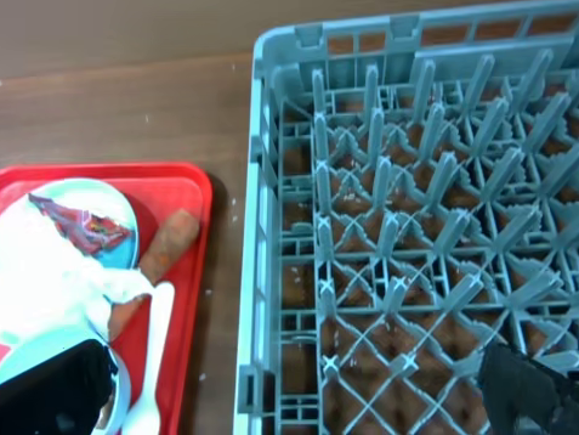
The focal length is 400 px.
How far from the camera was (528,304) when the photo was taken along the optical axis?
31.5 cm

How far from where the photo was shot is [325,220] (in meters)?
0.314

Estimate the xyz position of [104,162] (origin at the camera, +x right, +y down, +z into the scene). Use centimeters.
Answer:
(-22.6, -6.8, 48.4)

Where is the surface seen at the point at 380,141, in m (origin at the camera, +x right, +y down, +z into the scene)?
(0.088, -0.073, 0.377)

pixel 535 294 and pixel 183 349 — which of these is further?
pixel 183 349

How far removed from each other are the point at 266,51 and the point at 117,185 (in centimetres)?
23.0

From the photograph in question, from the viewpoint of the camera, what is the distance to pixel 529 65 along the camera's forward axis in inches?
16.51

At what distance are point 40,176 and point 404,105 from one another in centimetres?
44.2

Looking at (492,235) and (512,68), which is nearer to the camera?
(492,235)

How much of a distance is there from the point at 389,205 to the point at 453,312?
12.1cm

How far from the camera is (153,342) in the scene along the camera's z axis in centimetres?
36.9

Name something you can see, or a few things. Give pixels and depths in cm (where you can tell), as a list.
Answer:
- rack (457, 181)
- red tray (182, 181): 45.2 cm

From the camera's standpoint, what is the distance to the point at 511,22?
393mm

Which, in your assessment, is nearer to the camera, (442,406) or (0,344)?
(442,406)

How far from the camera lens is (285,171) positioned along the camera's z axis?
43.6cm

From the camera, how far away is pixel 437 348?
33.1 cm

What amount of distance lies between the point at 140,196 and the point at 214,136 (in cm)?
11.2

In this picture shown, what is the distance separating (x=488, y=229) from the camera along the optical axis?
374mm
